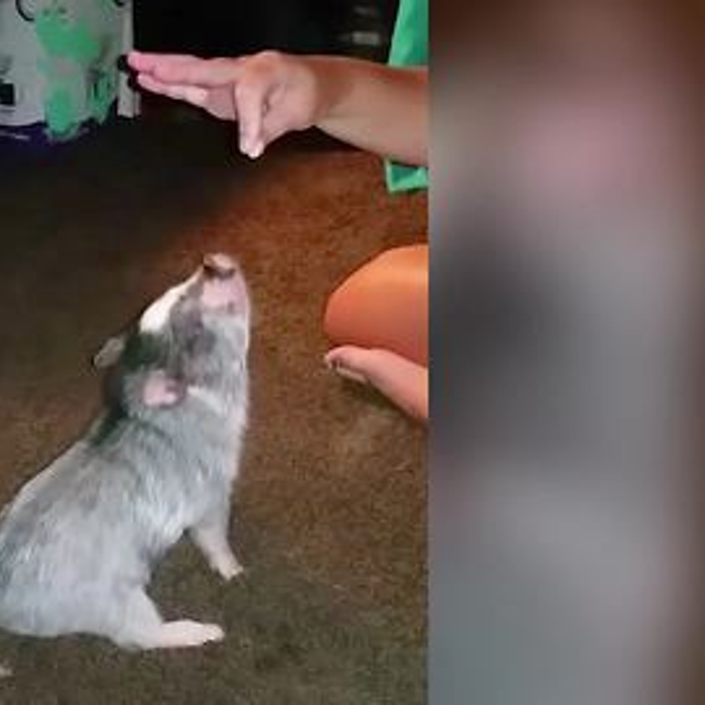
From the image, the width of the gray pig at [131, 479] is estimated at 0.2 m.
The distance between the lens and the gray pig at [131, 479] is 2.4 m.
